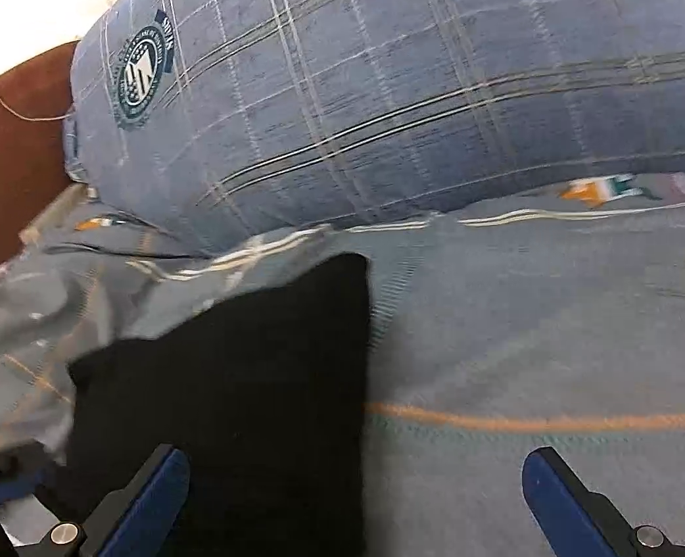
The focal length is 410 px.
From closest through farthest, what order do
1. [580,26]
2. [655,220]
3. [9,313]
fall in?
[655,220]
[580,26]
[9,313]

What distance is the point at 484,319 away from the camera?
8.38 inches

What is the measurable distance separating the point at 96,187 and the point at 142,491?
2.119 feet

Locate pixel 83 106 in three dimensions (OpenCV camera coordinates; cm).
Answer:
(-43.0, -30.3, 53.2)

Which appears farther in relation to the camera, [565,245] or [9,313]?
[9,313]

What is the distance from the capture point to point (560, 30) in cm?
26.4

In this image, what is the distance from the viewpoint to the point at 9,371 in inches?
13.41

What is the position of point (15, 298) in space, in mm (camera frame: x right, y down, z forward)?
(-424, 10, 398)

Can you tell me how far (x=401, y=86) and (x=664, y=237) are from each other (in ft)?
0.84

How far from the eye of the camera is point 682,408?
0.12m

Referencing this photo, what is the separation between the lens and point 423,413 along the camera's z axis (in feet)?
0.58

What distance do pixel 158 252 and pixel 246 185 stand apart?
168mm

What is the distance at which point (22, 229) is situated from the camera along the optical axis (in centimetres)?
55.8

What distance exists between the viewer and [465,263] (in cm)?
26.8

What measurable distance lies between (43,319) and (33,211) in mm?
328

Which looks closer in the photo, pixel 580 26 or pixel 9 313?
pixel 580 26

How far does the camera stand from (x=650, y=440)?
0.12 m

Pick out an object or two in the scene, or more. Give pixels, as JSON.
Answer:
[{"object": "pants", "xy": [243, 415]}]
